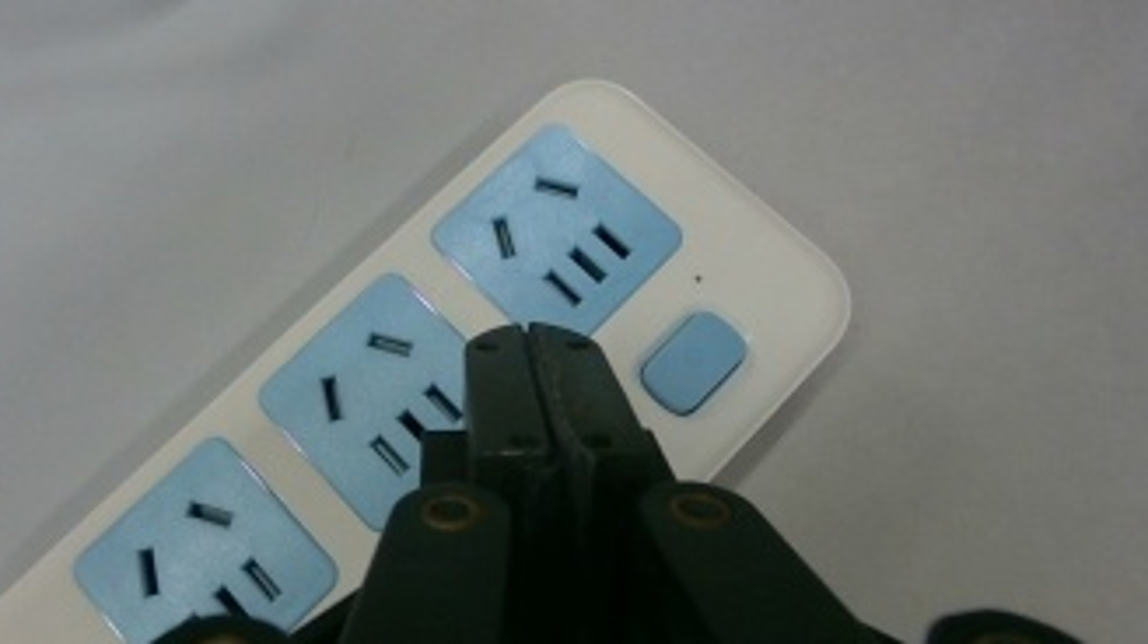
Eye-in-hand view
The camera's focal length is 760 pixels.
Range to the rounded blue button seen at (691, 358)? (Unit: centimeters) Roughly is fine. Approximately 13 centimeters.
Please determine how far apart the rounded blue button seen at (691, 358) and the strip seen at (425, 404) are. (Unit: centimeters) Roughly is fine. Approximately 5 centimeters.
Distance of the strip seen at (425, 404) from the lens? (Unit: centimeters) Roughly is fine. Approximately 13 centimeters.
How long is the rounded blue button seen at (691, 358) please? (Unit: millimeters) Approximately 19 millimeters.
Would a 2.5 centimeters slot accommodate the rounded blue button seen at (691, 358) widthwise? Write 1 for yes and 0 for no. 1
